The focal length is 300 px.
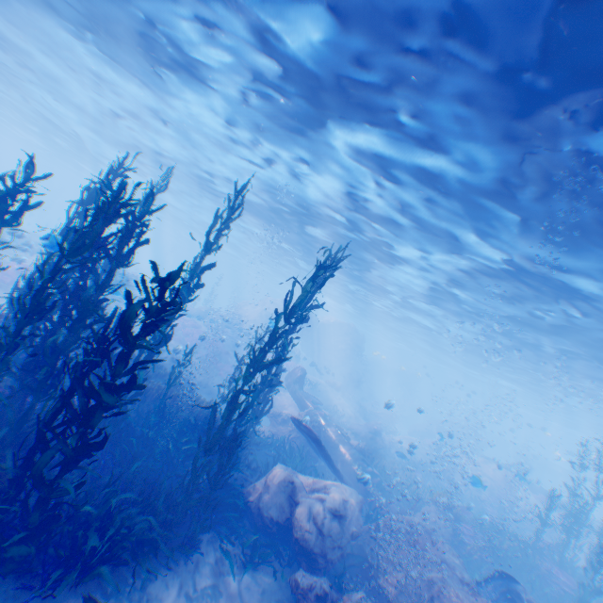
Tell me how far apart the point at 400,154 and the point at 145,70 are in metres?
11.9

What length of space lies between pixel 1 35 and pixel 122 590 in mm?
27168

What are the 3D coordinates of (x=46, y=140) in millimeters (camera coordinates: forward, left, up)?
(40062, 33865, 21346)

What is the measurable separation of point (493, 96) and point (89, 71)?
19.5 metres

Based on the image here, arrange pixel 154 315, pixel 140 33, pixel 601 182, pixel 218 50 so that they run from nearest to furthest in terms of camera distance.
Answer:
pixel 154 315 → pixel 601 182 → pixel 218 50 → pixel 140 33

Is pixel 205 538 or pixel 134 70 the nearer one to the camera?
pixel 205 538

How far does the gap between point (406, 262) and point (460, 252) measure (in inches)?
181

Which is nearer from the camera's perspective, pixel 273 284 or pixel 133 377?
pixel 133 377

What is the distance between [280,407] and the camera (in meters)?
22.2

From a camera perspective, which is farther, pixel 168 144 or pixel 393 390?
pixel 393 390

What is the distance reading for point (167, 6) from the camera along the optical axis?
9453mm

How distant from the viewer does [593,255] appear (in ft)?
34.7

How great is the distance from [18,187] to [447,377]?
81.4 meters

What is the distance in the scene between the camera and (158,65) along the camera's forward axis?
1255 cm

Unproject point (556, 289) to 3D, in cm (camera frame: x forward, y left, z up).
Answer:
(1374, -1162, 54)

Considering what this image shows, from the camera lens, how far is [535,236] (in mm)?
11117

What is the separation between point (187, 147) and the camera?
62.6 feet

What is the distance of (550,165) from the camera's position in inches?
321

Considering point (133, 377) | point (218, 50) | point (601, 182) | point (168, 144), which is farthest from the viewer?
point (168, 144)

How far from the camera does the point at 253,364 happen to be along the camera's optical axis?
7.36 m

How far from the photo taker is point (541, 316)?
17.0 meters

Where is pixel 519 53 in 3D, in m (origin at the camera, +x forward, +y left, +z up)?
(6.19, -4.48, 5.10)

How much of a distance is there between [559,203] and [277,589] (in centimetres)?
1342
